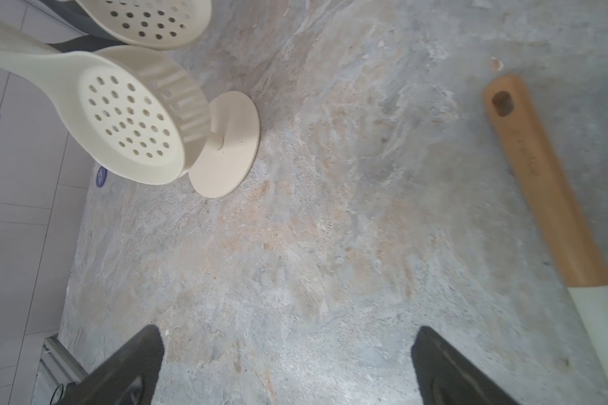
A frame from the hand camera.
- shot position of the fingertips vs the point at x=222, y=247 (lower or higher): lower
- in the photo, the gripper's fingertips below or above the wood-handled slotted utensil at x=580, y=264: below
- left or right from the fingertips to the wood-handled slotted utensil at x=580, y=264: right
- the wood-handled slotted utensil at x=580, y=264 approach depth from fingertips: 46 millimetres
